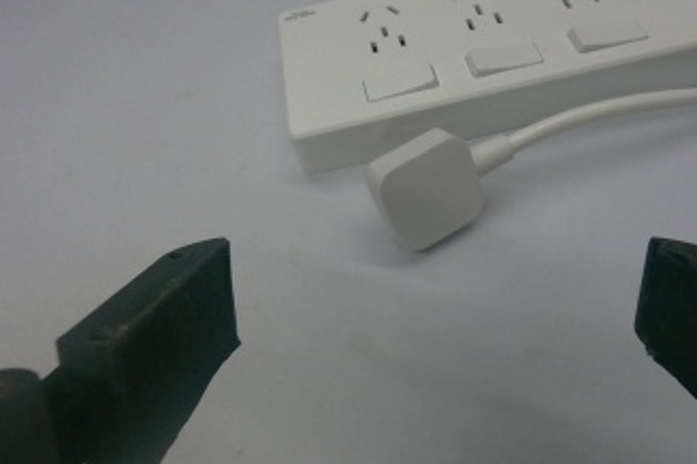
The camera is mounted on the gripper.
A scanner reads this picture one horizontal line at a time, beginning with the top line. Which of the plug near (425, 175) or the white power strip does it reach first?
=> the white power strip
If you pan a magnifier downward starting at the photo's top edge, which of the plug or the white power strip does it pass over first?
=> the white power strip
If the camera had to dodge the white power strip, which way should it dodge, right or left?
=> left
